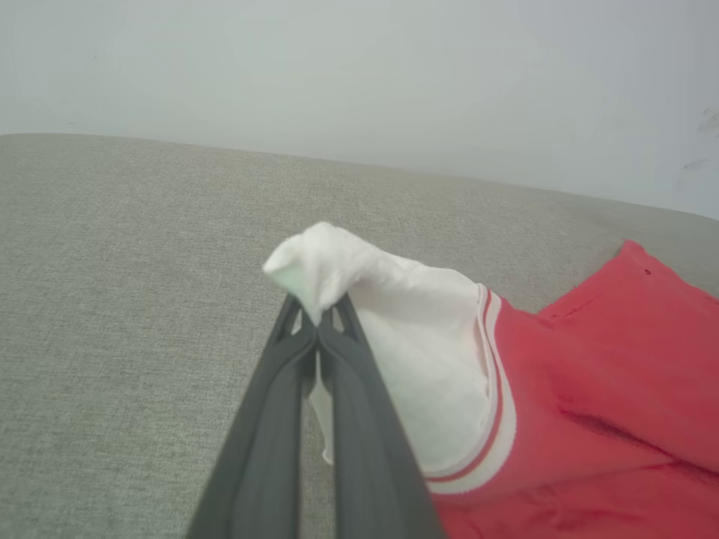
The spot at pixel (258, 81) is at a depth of 0.55m.
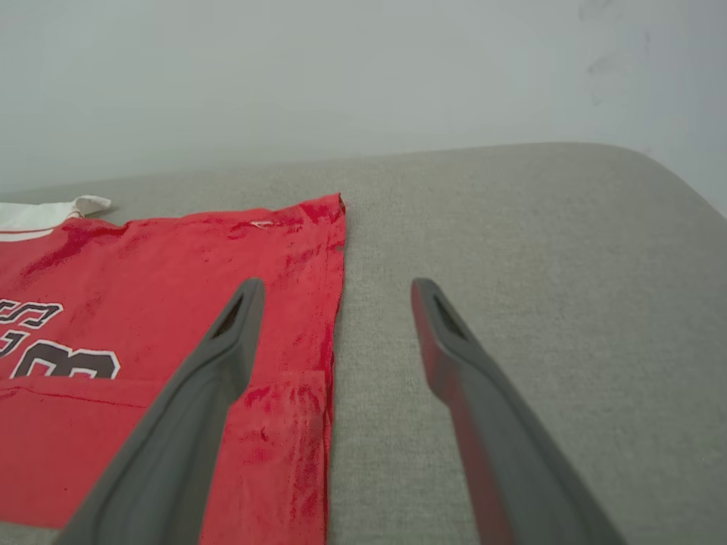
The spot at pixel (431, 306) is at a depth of 0.10m.
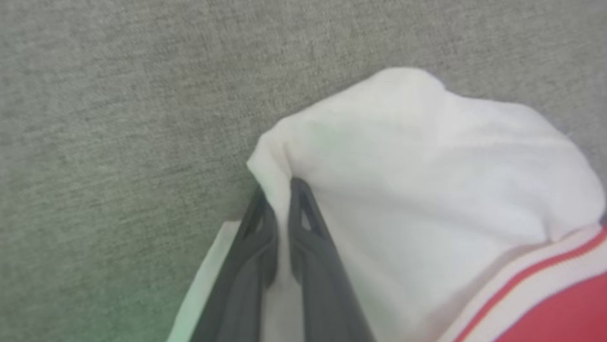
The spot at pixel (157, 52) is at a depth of 0.09m.
